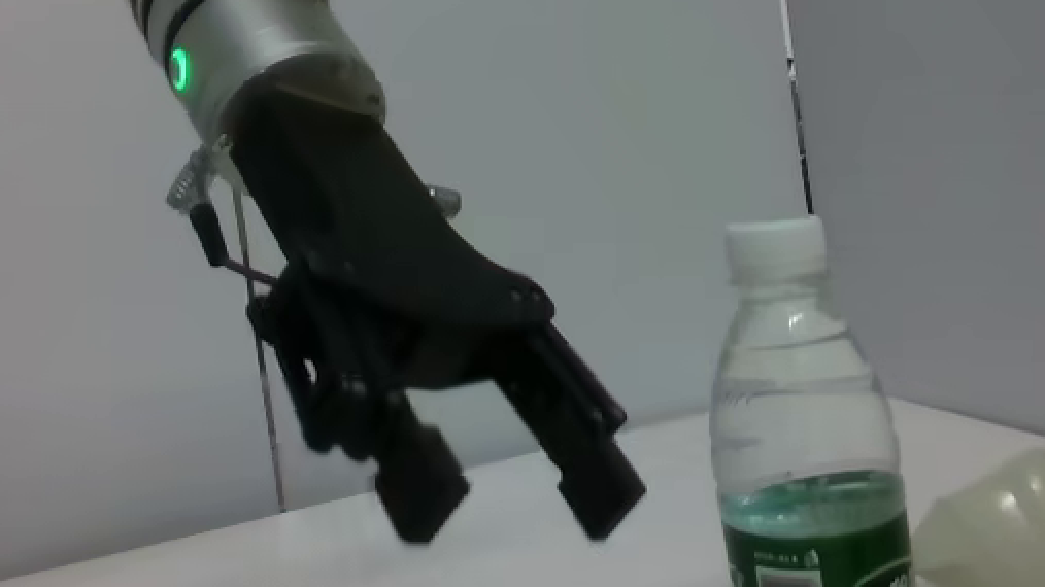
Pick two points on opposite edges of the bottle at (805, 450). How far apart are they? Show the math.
Actual size ≈ 5.9 cm
Endpoints: (713, 462), (895, 440)
Size in the image = √((895 - 713)² + (462 - 440)²) = 183 px
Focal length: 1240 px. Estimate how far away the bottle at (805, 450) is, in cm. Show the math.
Depth = focal length · actual size / size in the image = 1240 · 5.9 / 183 = 40.0 cm
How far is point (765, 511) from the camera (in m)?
0.397
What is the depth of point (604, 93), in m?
0.884
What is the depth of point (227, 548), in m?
0.738
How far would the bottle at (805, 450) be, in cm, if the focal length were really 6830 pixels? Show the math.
Depth = focal length · actual size / size in the image = 6830 · 5.9 / 183 = 220.2 cm
